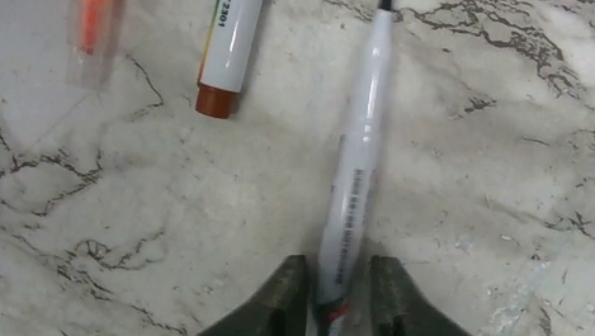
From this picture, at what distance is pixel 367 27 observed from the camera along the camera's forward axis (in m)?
0.140

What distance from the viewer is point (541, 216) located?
5.46 inches

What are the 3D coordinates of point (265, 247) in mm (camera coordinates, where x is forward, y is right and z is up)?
(154, -8, -22)

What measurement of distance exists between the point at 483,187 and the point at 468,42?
0.122 feet

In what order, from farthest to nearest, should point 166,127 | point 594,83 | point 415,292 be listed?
point 166,127 > point 594,83 > point 415,292

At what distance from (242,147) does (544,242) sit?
0.085 metres

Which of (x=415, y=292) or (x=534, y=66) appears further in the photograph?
(x=534, y=66)

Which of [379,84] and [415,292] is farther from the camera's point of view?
[379,84]

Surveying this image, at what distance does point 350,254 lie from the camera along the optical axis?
14.6 centimetres

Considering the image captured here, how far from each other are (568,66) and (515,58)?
14 mm

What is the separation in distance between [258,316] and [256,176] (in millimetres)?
57

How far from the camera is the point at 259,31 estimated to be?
14.5cm

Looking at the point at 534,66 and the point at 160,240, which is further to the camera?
the point at 160,240

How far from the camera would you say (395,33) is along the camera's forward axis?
0.455 ft

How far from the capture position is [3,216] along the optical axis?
0.546 ft

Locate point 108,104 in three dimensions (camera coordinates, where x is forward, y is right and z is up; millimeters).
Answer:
(155, -50, 17)

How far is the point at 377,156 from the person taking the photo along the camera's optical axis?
0.472 feet

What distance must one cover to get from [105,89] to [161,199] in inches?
1.28

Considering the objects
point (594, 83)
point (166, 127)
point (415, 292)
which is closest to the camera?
point (415, 292)

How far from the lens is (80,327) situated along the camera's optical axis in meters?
0.168

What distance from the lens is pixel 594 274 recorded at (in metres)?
0.138

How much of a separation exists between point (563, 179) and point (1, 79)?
6.00 inches

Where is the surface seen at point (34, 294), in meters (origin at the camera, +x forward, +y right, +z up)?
(0.169, -0.076, -0.037)
